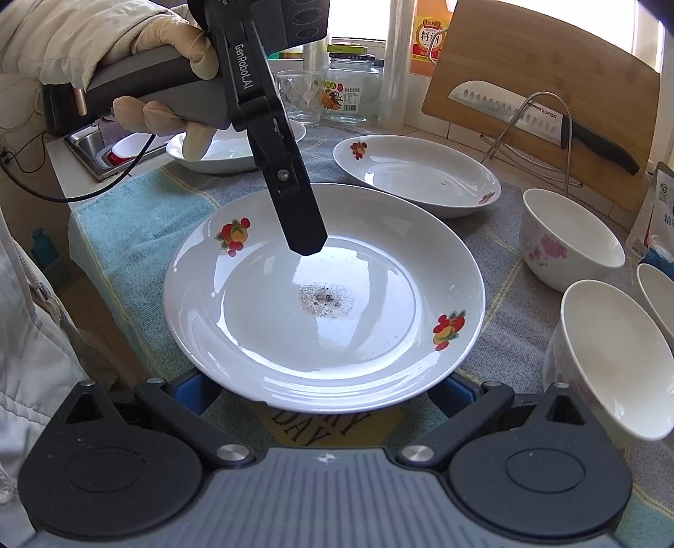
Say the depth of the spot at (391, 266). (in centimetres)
19.0
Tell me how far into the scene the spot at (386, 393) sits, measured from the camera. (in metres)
0.113
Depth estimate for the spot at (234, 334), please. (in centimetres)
14.8
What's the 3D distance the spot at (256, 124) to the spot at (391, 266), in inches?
4.7
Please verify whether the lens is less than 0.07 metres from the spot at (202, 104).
no
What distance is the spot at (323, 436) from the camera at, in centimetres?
13.7
